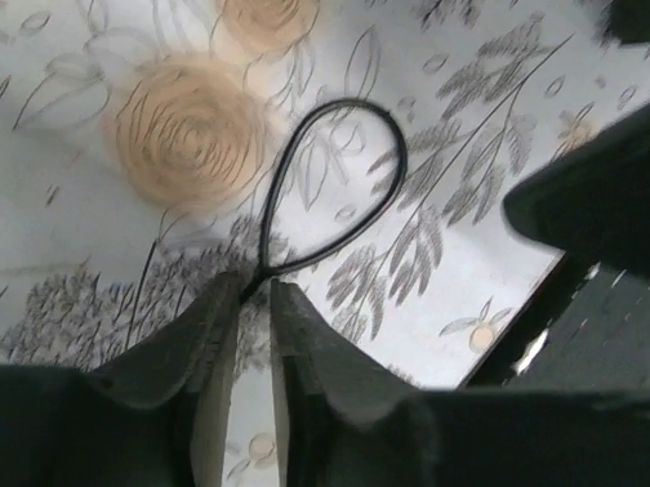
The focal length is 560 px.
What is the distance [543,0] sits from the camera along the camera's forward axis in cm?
15.9

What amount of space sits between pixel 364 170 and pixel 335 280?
0.032 metres

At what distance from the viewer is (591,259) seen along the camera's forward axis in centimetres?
11.9

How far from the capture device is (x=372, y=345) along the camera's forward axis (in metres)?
0.165

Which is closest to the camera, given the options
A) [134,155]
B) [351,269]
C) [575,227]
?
[575,227]

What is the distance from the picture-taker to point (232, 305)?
0.138 metres

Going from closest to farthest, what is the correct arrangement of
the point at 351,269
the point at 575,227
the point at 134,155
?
the point at 575,227
the point at 134,155
the point at 351,269

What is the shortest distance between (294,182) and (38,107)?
69 mm

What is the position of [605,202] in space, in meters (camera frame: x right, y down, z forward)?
(0.050, -0.007, 0.105)

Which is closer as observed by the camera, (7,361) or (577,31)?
(7,361)

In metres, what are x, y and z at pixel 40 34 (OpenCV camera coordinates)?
(-0.070, -0.052, 0.128)

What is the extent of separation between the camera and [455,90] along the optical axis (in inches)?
6.19

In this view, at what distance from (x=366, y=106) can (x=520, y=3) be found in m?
0.052

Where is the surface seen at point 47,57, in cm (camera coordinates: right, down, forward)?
(-6.9, -4.6, 12.9)

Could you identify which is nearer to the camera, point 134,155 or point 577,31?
point 134,155

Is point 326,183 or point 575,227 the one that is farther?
point 326,183

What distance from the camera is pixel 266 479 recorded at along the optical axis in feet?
0.542

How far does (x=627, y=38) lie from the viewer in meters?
0.163

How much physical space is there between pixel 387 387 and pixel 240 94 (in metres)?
0.092

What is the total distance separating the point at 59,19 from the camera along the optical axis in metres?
0.128

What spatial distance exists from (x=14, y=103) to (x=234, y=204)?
0.200 feet

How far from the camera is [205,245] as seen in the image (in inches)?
5.82

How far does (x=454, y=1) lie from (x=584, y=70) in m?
0.044
